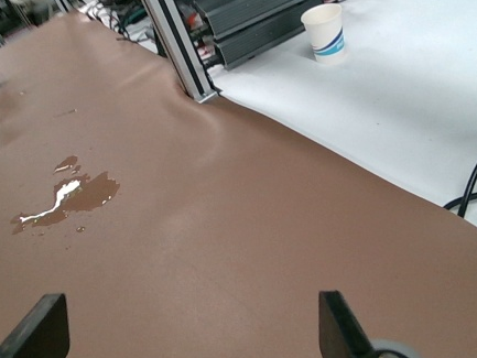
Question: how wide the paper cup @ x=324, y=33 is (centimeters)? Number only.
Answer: 5.8

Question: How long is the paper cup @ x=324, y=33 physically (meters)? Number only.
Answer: 0.103

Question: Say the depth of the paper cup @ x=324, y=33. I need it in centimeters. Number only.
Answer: 71.2

